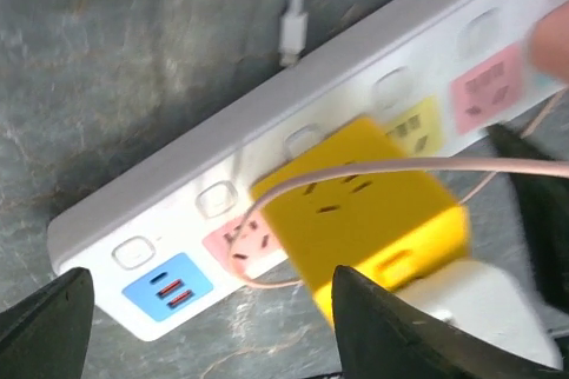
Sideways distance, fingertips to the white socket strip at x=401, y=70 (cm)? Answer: right: 8 centimetres
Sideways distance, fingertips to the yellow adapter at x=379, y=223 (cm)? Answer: right: 6 centimetres
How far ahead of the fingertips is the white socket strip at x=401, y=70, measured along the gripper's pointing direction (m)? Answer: 0.09 metres
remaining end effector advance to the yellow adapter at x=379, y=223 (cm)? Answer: 3 centimetres
